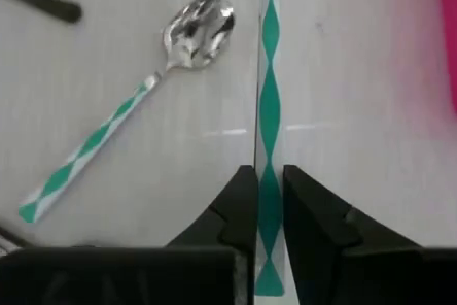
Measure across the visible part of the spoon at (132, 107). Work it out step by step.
Physical size ≈ 21.5 cm
Edges: (29, 222), (228, 1)
Apparent size = √((228 − 29)² + (222 − 1)²) = 297 px
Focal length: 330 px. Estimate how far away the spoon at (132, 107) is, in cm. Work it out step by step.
Distance from the camera = focal length × physical size / apparent size = 330 × 21.5 / 297 = 23.9 cm
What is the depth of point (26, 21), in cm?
24.5
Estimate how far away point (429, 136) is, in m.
0.264
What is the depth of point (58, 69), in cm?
24.2
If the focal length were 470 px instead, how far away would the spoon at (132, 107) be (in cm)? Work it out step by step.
Distance from the camera = focal length × physical size / apparent size = 470 × 21.5 / 297 = 34.0 cm
